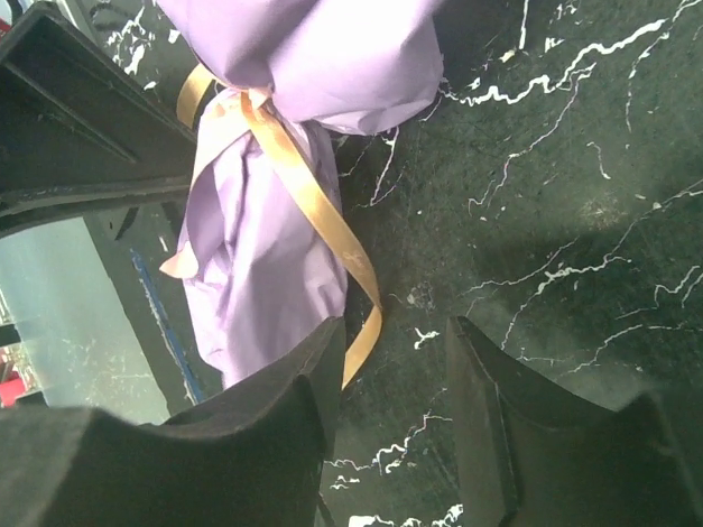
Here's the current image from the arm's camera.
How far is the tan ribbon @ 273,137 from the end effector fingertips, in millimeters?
Around 73 mm.
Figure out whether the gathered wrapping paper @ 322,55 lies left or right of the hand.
Left.
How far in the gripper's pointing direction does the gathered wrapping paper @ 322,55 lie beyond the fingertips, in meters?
Around 0.048 m.
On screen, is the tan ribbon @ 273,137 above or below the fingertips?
Above.
